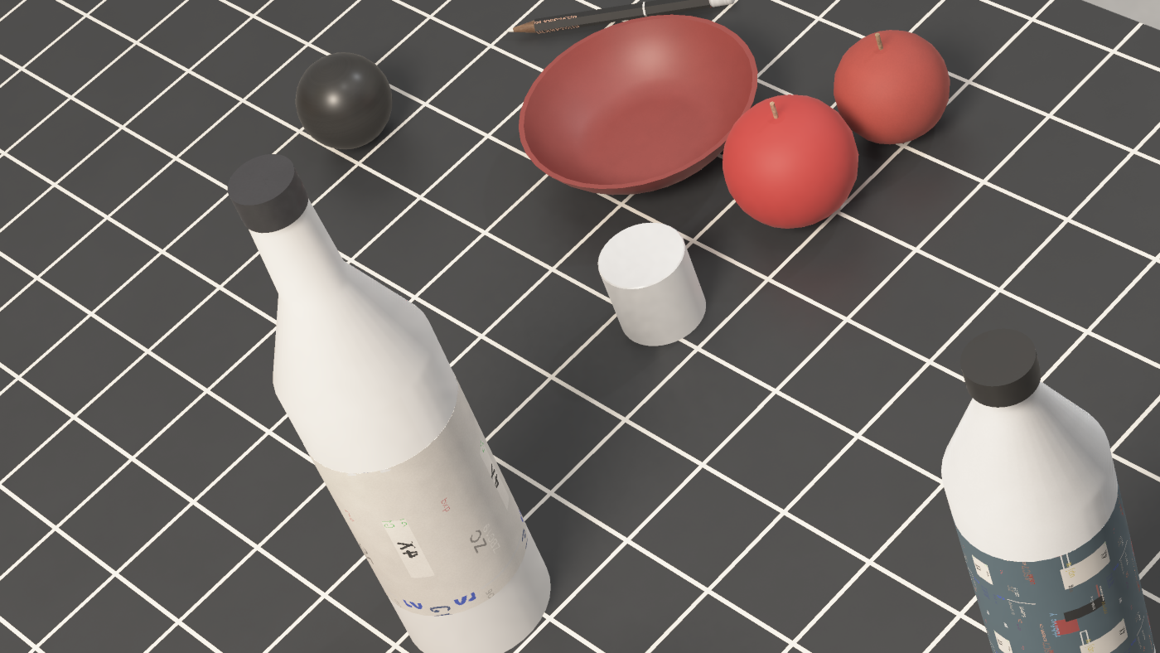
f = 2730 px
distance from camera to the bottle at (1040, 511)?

It's 110cm away.

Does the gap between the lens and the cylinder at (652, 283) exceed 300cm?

nope

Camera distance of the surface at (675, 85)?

It's roughly 157cm from the lens.

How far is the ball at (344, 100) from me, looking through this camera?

Approximately 158cm.

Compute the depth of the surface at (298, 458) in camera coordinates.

146cm or so.

